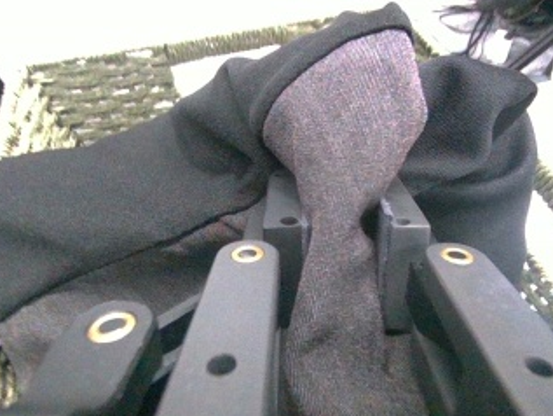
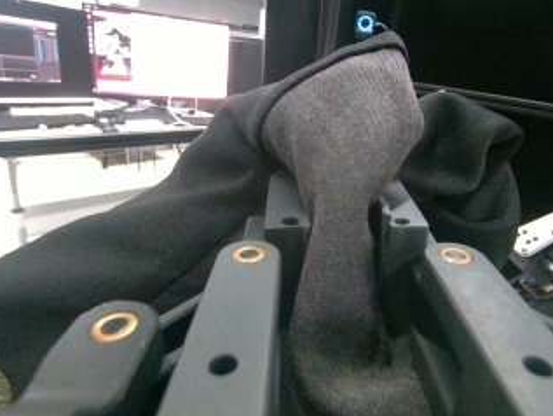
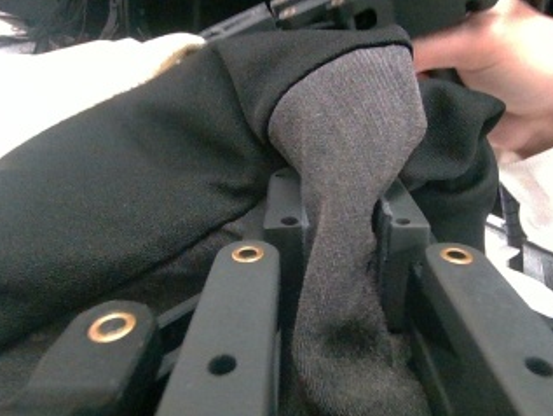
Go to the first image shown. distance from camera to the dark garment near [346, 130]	9.1cm
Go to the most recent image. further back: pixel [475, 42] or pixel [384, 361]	pixel [475, 42]
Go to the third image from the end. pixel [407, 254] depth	8.4cm
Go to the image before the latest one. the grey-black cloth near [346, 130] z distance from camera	9.2cm
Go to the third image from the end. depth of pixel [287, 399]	8.2cm
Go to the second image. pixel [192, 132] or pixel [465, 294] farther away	pixel [192, 132]
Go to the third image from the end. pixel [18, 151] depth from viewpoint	21.7cm
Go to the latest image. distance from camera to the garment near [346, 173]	9.2cm
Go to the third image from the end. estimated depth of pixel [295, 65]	9.5cm
